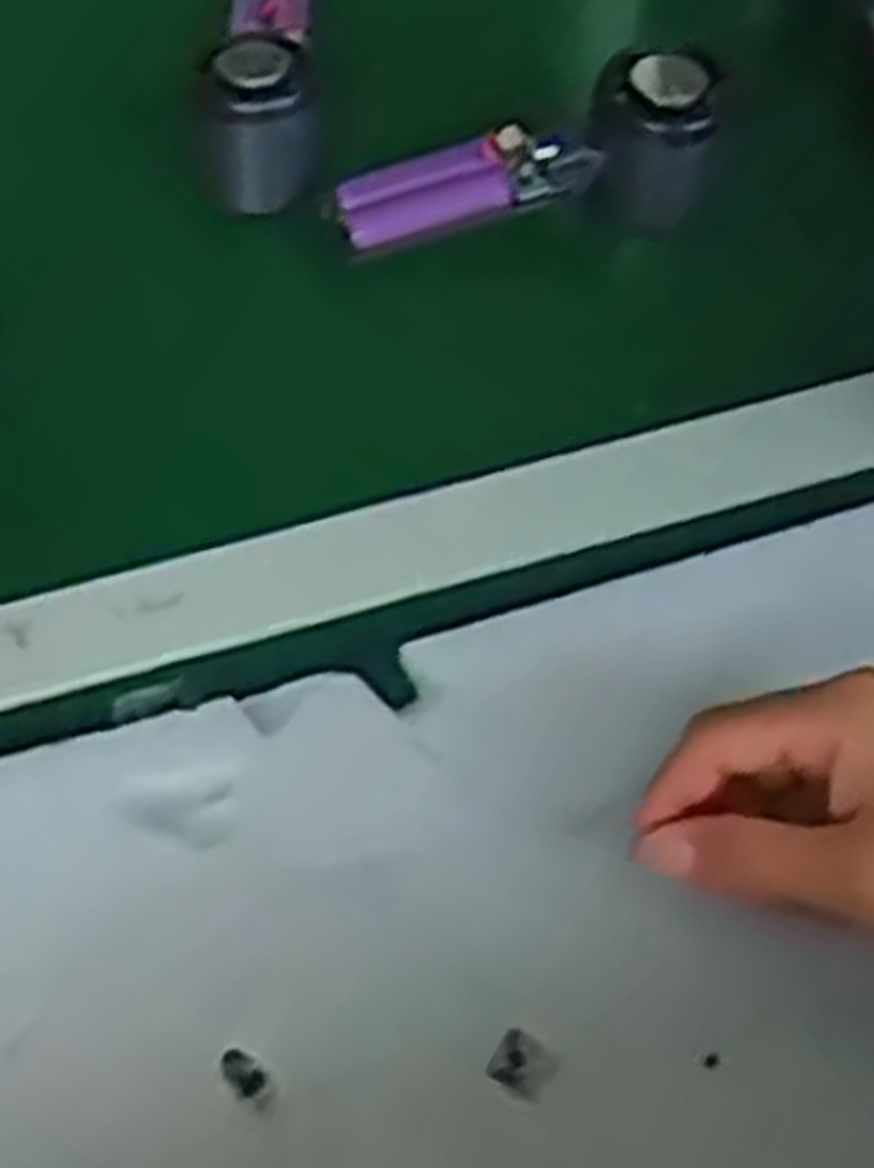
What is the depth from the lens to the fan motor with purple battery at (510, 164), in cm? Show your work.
Edges: (337, 185), (709, 154)
Real size across the line of sight ≈ 15.3 cm
Size in pixels = sqrt((709 - 337)^2 + (185 - 154)^2) = 373 px
Focal length ≈ 1510 px
Depth = focal length * real size / size in pixels = 1510 * 15.3 / 373 = 61.9 cm
